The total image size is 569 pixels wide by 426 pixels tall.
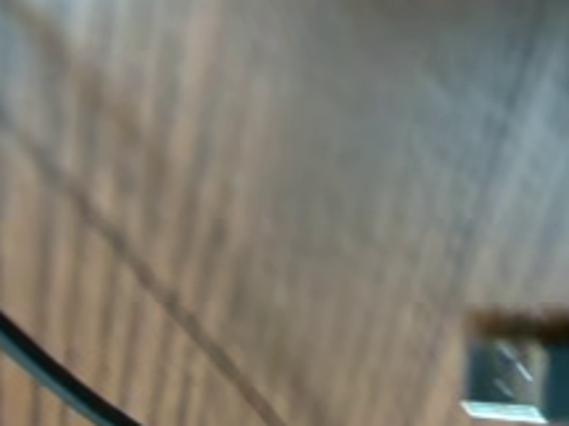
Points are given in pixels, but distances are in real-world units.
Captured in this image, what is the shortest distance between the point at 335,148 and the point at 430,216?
0.019 metres

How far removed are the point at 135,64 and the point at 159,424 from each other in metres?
0.086

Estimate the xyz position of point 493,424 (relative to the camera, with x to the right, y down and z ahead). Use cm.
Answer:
(3.9, 3.9, 16.2)

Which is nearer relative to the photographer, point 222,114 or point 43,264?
point 222,114

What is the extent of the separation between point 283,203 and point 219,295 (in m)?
0.025

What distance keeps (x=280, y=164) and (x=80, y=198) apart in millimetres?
39

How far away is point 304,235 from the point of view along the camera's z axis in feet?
0.481

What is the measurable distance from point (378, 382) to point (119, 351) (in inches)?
2.06

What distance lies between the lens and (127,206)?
151 millimetres

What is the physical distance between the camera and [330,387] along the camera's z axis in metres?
0.166

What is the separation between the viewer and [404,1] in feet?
0.390

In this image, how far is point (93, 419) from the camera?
18.6 cm

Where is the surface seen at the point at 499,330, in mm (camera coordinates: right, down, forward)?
(36, 20, 149)

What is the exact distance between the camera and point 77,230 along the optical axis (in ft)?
0.516

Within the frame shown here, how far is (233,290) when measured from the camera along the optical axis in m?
0.157

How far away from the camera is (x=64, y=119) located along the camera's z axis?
0.470 ft

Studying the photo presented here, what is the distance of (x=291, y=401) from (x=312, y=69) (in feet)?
0.239

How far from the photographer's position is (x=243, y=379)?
0.170 meters

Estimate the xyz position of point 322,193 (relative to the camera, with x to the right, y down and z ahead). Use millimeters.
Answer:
(6, -3, 141)
